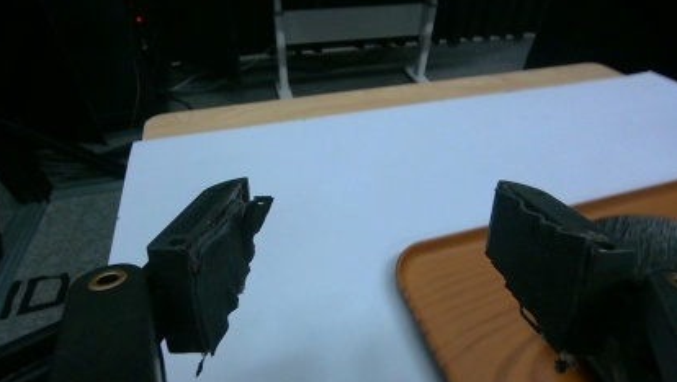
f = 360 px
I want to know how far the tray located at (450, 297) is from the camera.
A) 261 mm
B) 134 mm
A) 261 mm

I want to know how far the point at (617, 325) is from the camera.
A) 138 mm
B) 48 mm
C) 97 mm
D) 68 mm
D) 68 mm

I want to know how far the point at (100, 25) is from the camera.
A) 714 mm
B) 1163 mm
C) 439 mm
B) 1163 mm

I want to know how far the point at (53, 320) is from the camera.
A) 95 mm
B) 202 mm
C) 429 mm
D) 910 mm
D) 910 mm

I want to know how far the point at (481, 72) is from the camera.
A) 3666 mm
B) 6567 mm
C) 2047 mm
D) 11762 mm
C) 2047 mm

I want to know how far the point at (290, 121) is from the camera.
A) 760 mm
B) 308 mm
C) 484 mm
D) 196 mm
C) 484 mm

